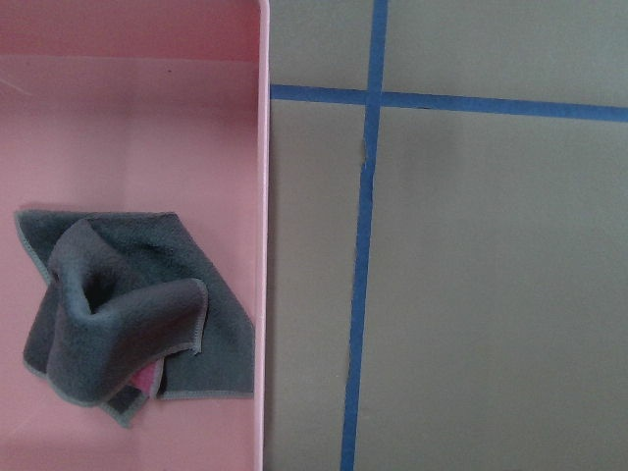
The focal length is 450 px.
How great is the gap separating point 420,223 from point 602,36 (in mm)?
183

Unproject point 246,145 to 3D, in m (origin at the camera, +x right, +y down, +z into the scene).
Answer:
(-0.048, -0.062, 0.320)

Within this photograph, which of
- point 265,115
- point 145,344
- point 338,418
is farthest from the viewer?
point 338,418

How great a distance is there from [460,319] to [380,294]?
0.063m

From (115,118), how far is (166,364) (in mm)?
177

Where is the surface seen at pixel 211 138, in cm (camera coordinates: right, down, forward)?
(-7.3, -6.7, 31.9)

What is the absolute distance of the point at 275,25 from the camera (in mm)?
314

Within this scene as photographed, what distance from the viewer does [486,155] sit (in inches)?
12.79

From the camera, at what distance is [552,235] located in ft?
1.085

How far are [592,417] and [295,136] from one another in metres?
0.307

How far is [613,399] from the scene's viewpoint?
0.342 metres

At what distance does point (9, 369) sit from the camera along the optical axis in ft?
1.090

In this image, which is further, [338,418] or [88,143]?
[338,418]

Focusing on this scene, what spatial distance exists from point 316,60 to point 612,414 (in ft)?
1.130

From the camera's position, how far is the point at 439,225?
12.94 inches

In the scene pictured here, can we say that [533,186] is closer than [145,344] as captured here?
No

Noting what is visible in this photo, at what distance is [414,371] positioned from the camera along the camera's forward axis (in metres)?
0.338

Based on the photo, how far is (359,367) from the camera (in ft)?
1.106

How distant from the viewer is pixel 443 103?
321mm

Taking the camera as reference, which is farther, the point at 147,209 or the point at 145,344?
the point at 147,209

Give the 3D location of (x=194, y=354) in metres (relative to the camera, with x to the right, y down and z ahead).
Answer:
(-0.087, 0.087, 0.328)

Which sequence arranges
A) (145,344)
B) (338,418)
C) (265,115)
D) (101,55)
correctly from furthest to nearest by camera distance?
(338,418)
(101,55)
(145,344)
(265,115)

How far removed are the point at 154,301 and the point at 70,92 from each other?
0.532ft
